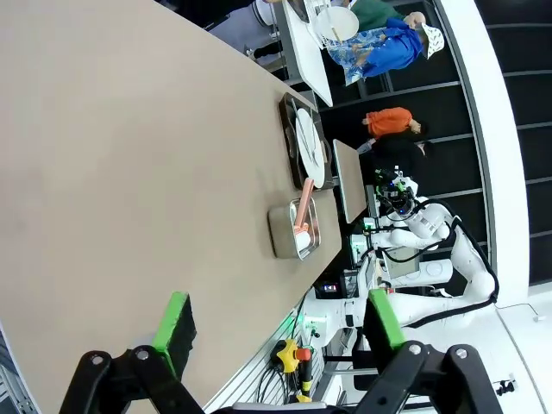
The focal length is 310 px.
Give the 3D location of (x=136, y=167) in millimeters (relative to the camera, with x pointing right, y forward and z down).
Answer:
(-160, 335, -51)

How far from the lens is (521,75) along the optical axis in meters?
2.63

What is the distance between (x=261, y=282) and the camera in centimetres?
57.3

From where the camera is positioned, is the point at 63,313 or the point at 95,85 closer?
the point at 63,313

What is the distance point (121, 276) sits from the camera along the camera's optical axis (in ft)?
0.96

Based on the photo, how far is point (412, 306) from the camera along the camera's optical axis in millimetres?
937

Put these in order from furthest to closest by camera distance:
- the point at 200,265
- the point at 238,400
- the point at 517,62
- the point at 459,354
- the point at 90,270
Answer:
the point at 517,62, the point at 238,400, the point at 200,265, the point at 90,270, the point at 459,354

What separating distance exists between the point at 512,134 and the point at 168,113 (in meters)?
3.77

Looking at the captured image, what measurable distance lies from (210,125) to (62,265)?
0.34 m

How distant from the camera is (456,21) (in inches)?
114.83

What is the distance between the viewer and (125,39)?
0.33 metres

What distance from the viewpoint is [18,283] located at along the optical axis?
187 millimetres

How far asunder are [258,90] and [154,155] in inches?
16.25

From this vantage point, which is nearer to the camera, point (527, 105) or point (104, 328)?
point (104, 328)

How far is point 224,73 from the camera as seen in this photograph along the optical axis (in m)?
0.56

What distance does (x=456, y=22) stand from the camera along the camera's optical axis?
9.583 ft

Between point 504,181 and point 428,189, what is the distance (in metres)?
0.95

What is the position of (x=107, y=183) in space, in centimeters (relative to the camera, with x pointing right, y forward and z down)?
(-17.5, 29.3, -3.0)

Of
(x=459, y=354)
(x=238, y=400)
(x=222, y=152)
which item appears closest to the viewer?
(x=459, y=354)

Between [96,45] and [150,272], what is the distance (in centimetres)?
27.3

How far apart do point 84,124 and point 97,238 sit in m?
0.12

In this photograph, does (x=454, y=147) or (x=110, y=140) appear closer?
(x=110, y=140)

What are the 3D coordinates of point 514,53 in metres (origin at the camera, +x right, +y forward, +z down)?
(2.901, 2.639, -1.926)
